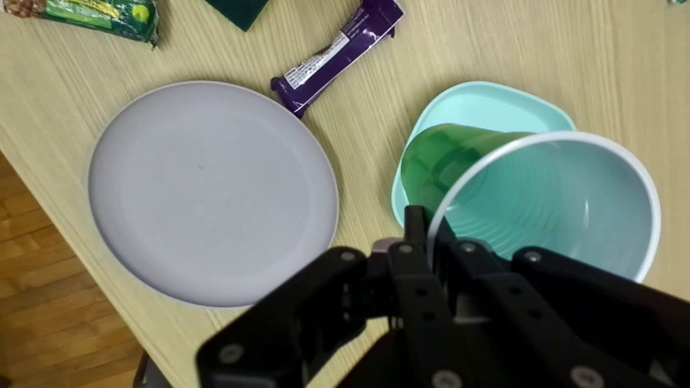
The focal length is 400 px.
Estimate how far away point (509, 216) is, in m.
0.215
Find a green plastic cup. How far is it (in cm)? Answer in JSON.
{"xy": [552, 190], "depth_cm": 18.7}
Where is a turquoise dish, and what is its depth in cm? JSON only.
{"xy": [480, 104], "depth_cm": 41.5}
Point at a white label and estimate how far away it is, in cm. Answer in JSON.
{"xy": [300, 73], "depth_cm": 38.2}
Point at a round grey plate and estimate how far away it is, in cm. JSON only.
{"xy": [214, 189], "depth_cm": 43.3}
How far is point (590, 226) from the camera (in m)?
0.167
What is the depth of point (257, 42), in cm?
38.6
